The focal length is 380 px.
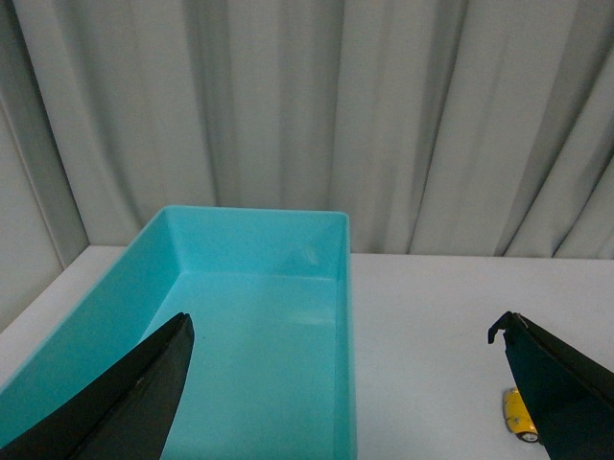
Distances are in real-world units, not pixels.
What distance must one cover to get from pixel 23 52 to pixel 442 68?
48.7 centimetres

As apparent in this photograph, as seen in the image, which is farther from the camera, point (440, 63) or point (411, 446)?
point (440, 63)

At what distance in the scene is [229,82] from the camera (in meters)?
0.459

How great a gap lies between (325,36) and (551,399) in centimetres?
43.4

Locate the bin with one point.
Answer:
(250, 244)

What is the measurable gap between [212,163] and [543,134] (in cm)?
42.2

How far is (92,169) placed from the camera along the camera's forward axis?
1.661ft

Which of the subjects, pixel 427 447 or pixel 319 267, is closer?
pixel 427 447

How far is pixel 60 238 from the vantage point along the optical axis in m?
0.530

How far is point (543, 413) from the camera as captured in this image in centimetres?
8.6

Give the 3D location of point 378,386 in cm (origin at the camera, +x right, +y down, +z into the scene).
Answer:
(7.2, 15.2, 38.4)

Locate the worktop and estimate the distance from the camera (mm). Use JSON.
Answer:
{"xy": [422, 308], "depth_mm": 489}

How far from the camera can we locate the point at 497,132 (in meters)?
0.456

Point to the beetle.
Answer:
(518,415)

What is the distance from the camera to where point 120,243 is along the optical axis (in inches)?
22.99

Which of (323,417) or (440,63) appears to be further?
(440,63)

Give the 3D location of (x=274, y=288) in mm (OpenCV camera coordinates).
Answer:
(-42, 71, 509)

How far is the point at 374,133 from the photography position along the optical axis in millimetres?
474

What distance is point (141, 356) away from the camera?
0.079m

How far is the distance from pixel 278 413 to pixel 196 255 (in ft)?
0.825
